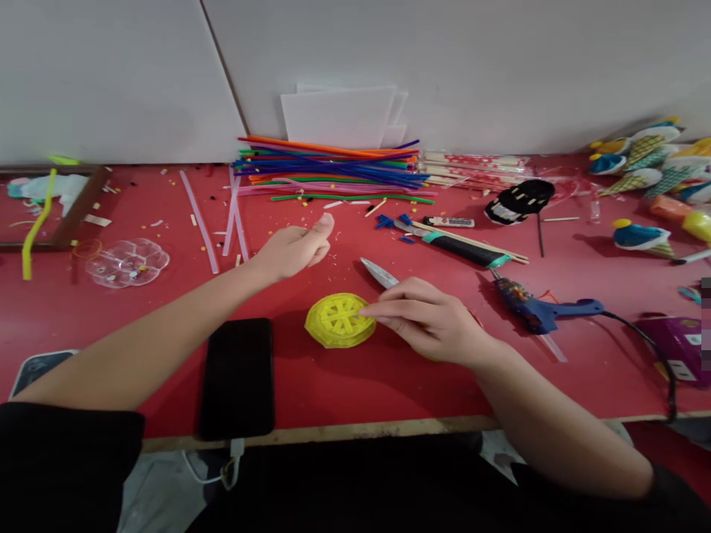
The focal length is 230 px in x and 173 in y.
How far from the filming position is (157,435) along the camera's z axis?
8.76 inches

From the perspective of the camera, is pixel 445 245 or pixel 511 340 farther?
pixel 445 245

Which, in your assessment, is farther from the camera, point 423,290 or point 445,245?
point 445,245

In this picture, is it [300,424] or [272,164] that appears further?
[272,164]

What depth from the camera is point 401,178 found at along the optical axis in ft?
1.40

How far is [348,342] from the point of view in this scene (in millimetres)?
241

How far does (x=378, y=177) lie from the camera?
0.42 m

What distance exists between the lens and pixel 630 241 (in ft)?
1.44

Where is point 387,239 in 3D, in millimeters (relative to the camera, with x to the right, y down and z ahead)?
(49, -58, 391)

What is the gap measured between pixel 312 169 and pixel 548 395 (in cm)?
48.8

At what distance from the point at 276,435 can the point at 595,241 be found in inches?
24.11

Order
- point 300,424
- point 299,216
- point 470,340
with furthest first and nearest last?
1. point 299,216
2. point 300,424
3. point 470,340

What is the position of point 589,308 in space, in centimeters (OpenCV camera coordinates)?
(30.9, 7.5, 35.0)

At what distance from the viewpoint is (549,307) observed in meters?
0.34

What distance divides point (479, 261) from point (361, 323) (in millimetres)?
258

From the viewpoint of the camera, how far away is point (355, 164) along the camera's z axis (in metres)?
0.42

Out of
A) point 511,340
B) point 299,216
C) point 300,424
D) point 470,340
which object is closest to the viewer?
point 470,340

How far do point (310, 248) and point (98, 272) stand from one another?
0.33 meters

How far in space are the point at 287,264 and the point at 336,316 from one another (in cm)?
8.6

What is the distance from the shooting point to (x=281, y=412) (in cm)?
24.8

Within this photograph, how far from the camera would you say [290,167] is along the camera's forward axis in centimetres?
39.8

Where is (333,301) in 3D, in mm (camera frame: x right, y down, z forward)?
(-23, 46, 231)

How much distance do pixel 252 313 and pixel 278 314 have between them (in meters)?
0.03
